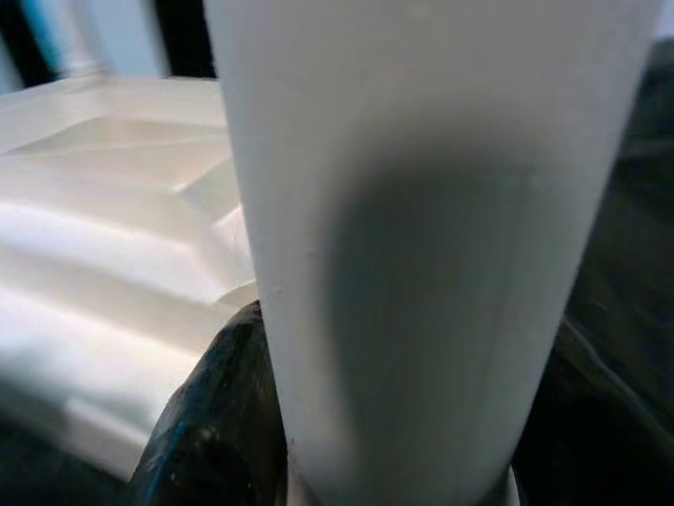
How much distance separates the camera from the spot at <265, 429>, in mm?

61 mm

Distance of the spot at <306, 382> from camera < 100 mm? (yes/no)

yes

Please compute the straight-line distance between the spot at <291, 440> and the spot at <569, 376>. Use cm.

4.1 cm

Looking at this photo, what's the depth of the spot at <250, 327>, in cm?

6.8 cm

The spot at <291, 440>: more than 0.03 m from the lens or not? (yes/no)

yes

